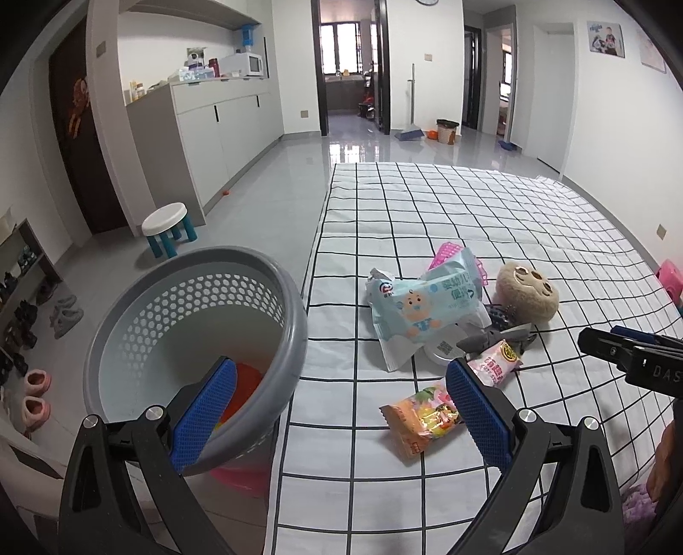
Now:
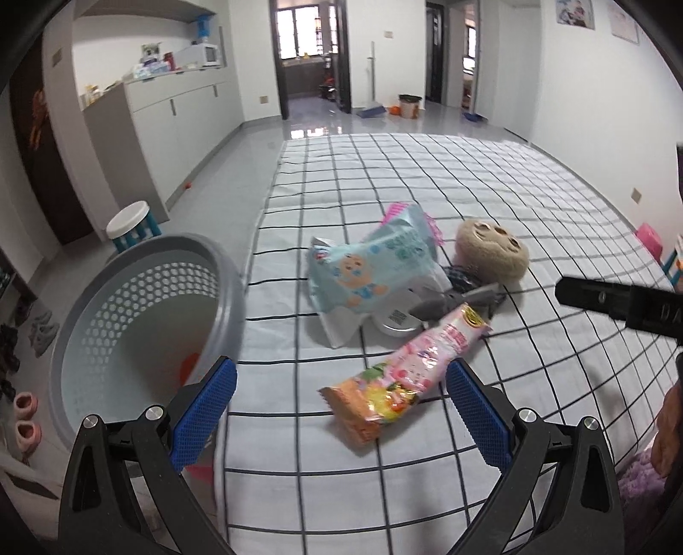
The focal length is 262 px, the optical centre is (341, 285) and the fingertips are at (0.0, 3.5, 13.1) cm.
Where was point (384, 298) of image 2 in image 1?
[438, 331]
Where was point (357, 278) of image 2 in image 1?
[417, 312]
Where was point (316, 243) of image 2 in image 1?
[378, 275]
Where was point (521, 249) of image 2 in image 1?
[553, 293]
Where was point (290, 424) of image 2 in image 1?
[346, 435]
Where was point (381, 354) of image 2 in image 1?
[430, 379]
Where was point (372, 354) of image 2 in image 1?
[421, 379]
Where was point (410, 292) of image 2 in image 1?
[456, 326]
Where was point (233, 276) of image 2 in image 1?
[296, 297]
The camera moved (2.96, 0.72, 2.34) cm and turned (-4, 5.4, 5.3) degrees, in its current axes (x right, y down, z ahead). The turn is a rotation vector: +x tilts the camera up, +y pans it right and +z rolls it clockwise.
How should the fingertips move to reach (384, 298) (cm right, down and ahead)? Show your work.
Match in image 1: (438, 331)
Lens distortion: too large to triangulate
Depth: about 17.5 cm
Right of the camera = (x - centre x) * depth / focal length = (384 - 341) * 17.5 / 262 = 2.9 cm
Down from the camera = (y - centre y) * depth / focal length = (298 - 285) * 17.5 / 262 = 0.9 cm
Offset = (right, down, depth) - fingertips = (2.9, 0.9, 17.5) - (0.0, 3.5, 13.1) = (2.9, -2.6, 4.4) cm
Is that point where the fingertips would close? no
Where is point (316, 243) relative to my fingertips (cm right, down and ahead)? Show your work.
Match in image 1: (378, 275)
Lens distortion: small
Corrected for the turn = (378, 275) rotated by (4, -5.4, -5.3) degrees = (351, 255)
Disparity in x = 351 - 316 = 35 px
Pixels from centre = 351 - 341 = 10 px
Depth = (focal length * move right - pixels from centre * move ahead) / disparity = (262 * 2.96 - 10 * 2.34) / 35 = (775.52 - 23.4) / 35 = 752.12 / 35 = 21.5 cm
Right of the camera = (x - centre x) * depth / focal length = (316 - 341) * 21.5 / 262 = -2.1 cm
Down from the camera = (y - centre y) * depth / focal length = (243 - 285) * 21.5 / 262 = -3.4 cm
Offset = (right, down, depth) - fingertips = (-2.1, -3.4, 21.5) - (0.0, 3.5, 13.1) = (-2.1, -6.9, 8.4) cm
Is that point where the fingertips would close? no
